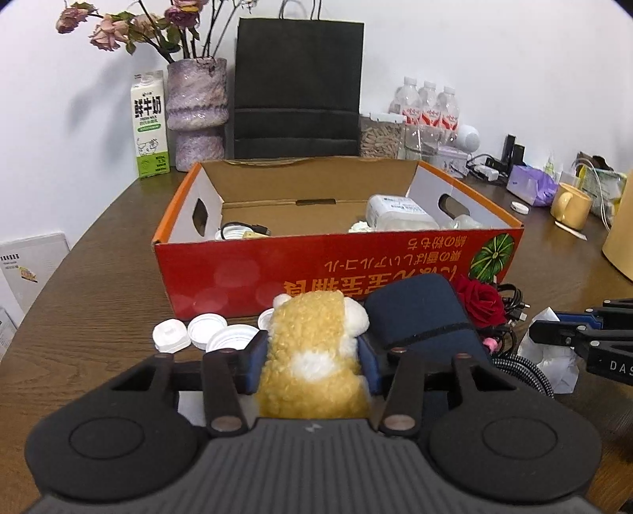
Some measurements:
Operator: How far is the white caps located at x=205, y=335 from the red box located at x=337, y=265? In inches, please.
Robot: 4 inches
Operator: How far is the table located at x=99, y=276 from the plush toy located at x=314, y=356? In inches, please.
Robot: 11 inches
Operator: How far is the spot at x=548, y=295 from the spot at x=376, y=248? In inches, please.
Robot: 10 inches
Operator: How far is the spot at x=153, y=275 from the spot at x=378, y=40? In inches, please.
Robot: 28 inches
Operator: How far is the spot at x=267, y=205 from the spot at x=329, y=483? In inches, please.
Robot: 15 inches
